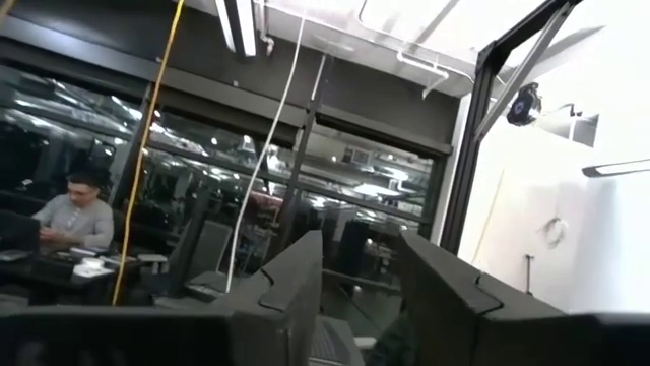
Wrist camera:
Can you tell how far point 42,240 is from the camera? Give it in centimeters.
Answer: Maybe 204.9 cm.
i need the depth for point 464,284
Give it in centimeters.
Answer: Close to 6.8 cm.
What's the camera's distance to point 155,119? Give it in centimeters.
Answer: The depth is 282.5 cm.
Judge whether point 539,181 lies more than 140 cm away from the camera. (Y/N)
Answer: Y
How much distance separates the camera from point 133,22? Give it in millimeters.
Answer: That's 2557 mm.
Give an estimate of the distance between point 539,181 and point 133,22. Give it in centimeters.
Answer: My estimate is 354.1 cm.
